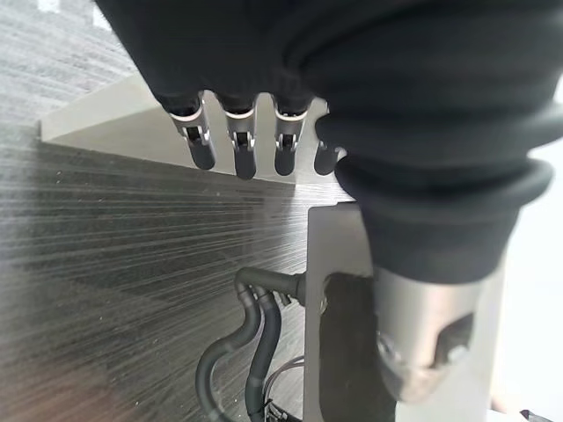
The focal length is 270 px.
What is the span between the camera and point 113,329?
698mm

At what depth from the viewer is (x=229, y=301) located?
106.3cm

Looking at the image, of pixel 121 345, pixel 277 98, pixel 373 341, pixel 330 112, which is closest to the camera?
pixel 330 112

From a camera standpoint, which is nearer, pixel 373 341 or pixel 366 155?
pixel 366 155

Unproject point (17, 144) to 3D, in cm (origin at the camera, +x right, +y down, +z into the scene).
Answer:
(-52.5, -15.6, 53.0)

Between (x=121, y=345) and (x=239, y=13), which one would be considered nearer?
(x=239, y=13)

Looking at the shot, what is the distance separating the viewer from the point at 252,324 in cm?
65.7

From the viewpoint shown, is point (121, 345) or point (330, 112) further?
point (121, 345)

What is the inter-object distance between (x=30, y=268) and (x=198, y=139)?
0.64 meters

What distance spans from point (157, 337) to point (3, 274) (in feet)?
1.31

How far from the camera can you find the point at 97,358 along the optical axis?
0.67 m

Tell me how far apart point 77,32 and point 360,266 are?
77.8 centimetres

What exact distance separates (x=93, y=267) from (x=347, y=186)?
760mm

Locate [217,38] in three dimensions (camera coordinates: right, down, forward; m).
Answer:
(-0.016, -0.042, 0.062)

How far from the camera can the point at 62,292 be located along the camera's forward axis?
0.60m

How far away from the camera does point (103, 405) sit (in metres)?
0.69

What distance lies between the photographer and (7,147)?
0.52 m

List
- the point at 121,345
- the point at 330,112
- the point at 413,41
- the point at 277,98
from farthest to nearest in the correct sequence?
the point at 121,345 → the point at 277,98 → the point at 330,112 → the point at 413,41

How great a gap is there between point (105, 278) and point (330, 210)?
61.3cm

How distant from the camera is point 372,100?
54 millimetres

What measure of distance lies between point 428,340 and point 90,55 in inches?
33.46

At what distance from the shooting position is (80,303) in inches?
24.94

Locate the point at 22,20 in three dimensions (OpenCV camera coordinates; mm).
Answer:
(-516, -398, 521)
